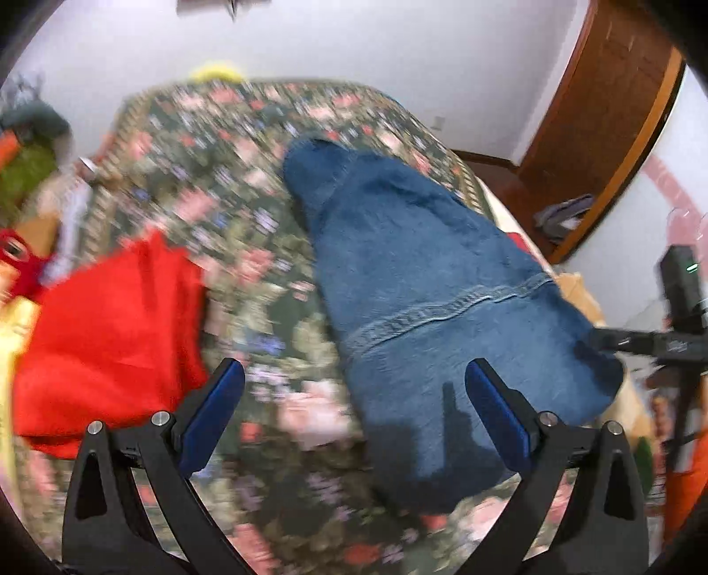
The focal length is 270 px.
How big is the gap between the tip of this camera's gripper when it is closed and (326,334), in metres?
0.083

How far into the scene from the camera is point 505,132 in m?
1.525

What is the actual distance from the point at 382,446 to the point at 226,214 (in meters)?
0.283

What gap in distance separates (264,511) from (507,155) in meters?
2.376

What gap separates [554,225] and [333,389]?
1.573 metres

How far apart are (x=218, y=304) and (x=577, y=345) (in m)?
0.323

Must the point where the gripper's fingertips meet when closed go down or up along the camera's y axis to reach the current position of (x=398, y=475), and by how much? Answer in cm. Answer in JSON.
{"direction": "down", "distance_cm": 7.5}

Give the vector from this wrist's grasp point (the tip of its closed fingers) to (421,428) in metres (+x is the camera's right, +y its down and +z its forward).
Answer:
(0.038, 0.045, 0.002)

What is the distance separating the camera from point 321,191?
22.5 cm

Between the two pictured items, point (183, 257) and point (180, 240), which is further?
point (180, 240)

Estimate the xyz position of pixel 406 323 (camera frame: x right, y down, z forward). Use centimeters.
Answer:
(3.3, 2.4, 16.6)

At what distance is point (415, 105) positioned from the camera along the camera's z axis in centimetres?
124.1

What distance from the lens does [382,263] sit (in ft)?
0.643

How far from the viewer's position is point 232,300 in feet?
0.763

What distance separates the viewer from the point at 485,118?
1395 mm

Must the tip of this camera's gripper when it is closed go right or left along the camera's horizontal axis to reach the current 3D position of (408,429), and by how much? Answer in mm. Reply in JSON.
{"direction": "right", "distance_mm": 31}

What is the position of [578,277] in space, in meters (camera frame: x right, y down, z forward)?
(0.380, -0.015, 0.345)

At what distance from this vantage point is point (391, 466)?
0.131m

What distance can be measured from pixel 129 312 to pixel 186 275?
0.219 feet

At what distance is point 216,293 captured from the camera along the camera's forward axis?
0.800ft

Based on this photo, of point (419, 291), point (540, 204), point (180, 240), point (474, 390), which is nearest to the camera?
point (474, 390)

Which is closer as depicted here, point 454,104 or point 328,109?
point 328,109

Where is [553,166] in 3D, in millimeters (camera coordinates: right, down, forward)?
(1378, -822, 1371)

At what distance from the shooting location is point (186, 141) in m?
0.319

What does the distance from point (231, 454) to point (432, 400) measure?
0.151 meters

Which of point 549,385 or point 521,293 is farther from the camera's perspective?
point 521,293

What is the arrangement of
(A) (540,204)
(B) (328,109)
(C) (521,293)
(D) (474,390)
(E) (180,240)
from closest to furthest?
(D) (474,390) < (C) (521,293) < (E) (180,240) < (B) (328,109) < (A) (540,204)
